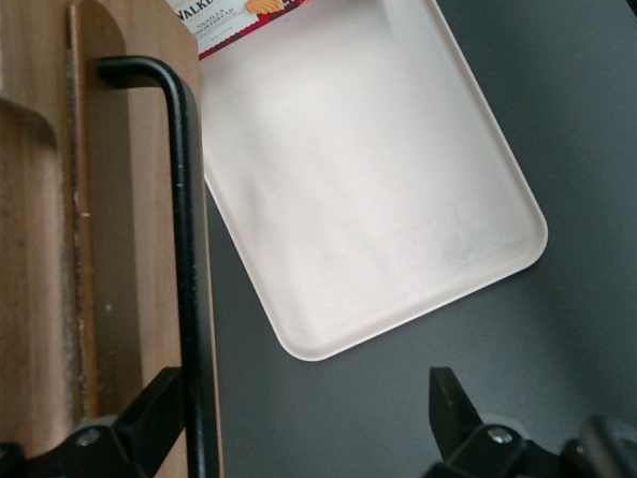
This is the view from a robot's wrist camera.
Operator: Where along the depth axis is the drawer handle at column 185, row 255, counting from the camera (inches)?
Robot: Maybe 5.4 in.
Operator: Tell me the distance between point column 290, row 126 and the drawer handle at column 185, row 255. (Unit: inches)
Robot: About 11.5 in.
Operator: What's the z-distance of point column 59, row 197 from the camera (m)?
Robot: Its depth is about 0.130 m.
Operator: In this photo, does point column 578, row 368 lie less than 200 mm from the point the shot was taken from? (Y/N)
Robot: N
